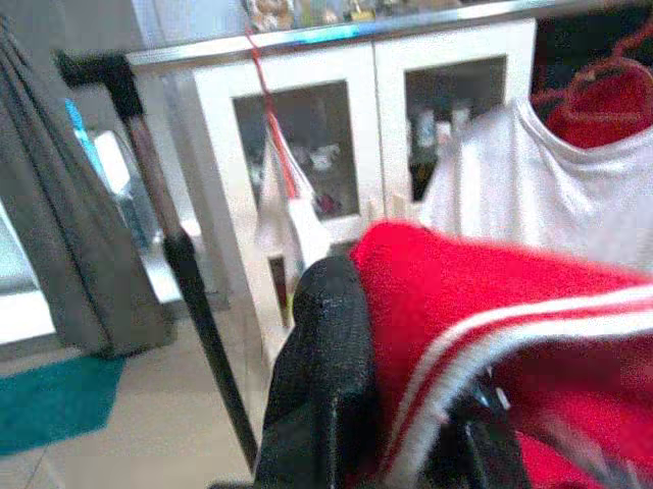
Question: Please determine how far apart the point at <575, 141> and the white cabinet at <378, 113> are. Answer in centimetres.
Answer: 47.0 centimetres

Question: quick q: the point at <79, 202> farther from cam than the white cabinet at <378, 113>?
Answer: yes

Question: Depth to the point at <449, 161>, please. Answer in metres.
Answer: 0.566 metres

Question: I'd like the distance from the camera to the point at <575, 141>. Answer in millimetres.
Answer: 521 millimetres

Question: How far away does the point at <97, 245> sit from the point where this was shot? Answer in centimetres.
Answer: 116.8 centimetres

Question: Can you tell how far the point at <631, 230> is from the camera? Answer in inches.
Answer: 18.8 inches

